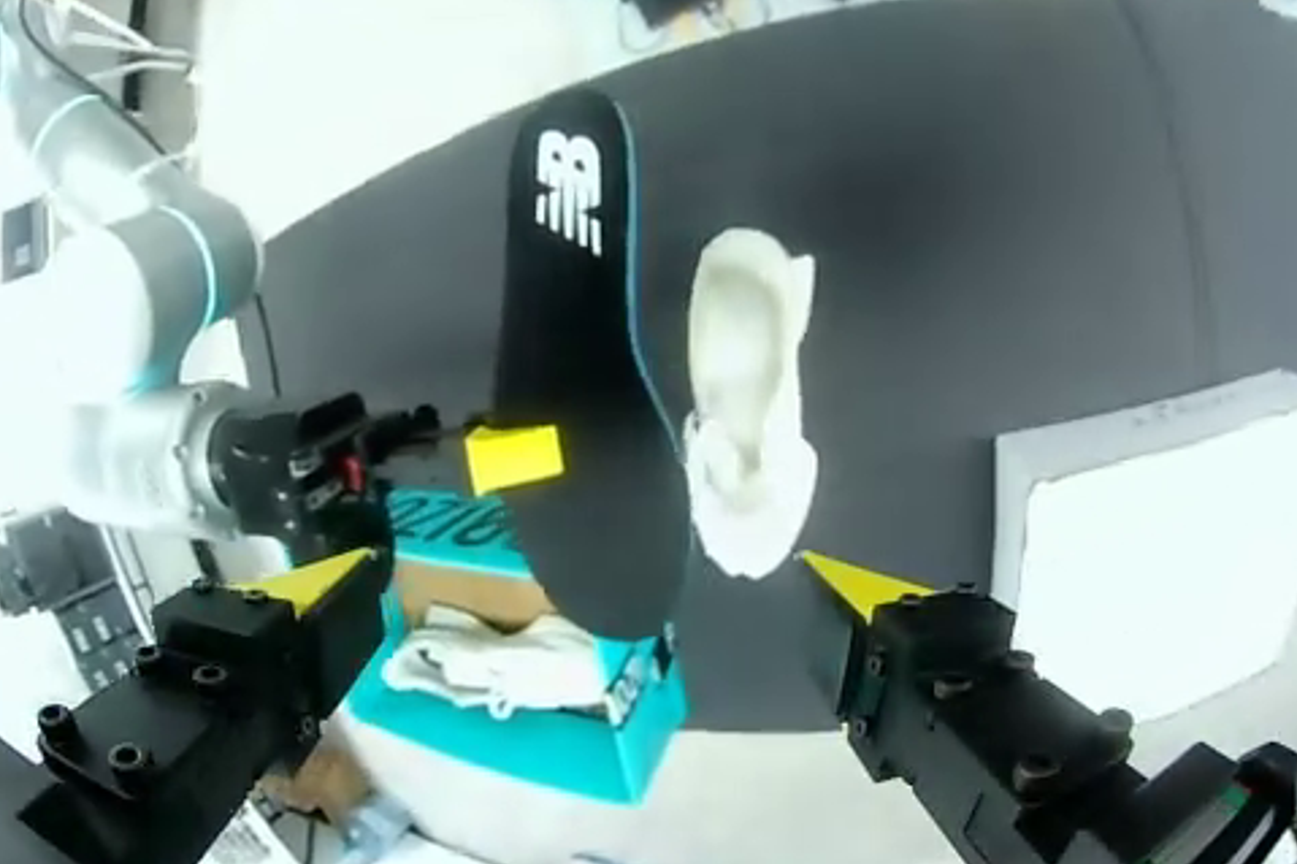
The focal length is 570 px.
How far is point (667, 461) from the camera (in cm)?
24.0
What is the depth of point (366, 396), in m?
0.678
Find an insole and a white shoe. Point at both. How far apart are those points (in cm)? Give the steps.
Insole: pixel (602, 534), depth ≈ 25.3 cm
White shoe: pixel (745, 453), depth ≈ 39.4 cm
Offset in the image plane ≈ 10.6 cm
Depth offset = 39.4 - 25.3 = 14.1 cm
Distance = √(offset in the image plane² + depth offset²) = √(10.6² + 14.1²) = 17.6 cm
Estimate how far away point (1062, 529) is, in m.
0.290
